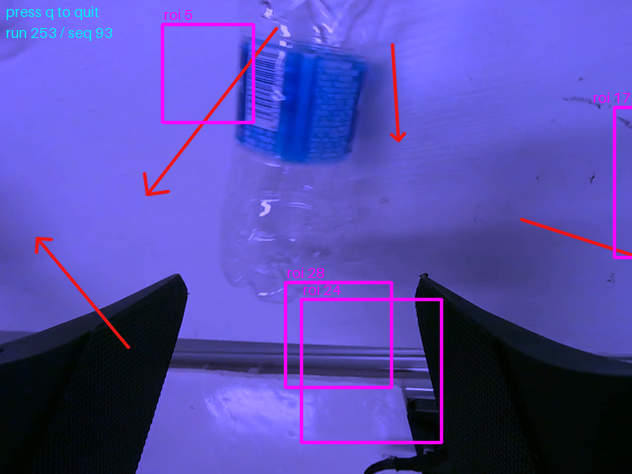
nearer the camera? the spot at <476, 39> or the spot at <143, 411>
The spot at <143, 411>
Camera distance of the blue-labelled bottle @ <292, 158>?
About 6.6 in
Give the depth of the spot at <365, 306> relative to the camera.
About 10.1 in
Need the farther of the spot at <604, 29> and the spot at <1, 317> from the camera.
The spot at <1, 317>
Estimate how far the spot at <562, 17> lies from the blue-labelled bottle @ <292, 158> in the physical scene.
About 4.9 in
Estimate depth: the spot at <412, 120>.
About 7.7 in
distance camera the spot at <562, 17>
About 6.2 in
